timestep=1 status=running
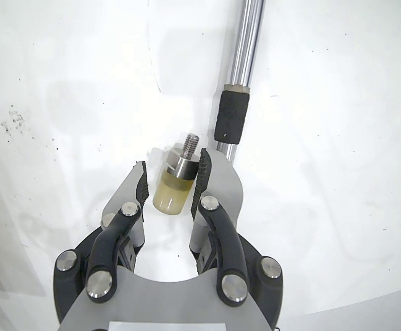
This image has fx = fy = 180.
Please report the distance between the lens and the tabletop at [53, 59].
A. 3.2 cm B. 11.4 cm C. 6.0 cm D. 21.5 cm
B
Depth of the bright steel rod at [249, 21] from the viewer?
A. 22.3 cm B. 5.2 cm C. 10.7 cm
C
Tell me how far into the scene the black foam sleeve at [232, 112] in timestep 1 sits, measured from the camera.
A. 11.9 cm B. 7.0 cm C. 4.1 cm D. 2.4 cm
A
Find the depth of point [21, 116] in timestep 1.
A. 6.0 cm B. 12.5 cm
B
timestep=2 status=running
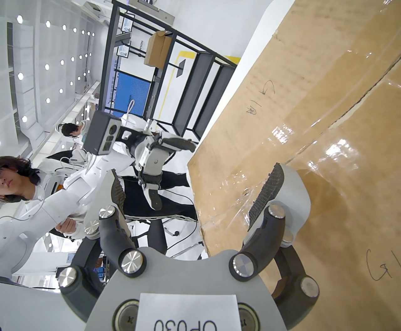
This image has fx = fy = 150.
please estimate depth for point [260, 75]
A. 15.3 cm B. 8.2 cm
A
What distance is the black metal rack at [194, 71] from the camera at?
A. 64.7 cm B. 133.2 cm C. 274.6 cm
B
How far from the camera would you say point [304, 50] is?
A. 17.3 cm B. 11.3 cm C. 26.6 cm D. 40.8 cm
B
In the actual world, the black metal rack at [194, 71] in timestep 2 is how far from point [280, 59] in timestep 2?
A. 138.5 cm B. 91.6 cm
A
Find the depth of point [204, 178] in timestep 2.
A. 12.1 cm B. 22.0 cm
B
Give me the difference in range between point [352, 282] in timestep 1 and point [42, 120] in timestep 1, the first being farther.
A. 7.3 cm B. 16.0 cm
A
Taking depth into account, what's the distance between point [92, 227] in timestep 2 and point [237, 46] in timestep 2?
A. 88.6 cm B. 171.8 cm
B
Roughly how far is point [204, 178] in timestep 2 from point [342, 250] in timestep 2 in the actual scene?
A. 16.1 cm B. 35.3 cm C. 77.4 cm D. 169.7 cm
A
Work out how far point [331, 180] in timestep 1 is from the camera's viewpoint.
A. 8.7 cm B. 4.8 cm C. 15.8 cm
C
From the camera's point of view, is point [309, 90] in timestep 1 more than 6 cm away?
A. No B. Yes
B
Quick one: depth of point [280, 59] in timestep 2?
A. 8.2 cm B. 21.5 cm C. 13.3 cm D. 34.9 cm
C
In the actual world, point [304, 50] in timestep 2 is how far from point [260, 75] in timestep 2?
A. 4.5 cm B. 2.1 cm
A
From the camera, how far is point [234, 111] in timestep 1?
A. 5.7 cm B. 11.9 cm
B
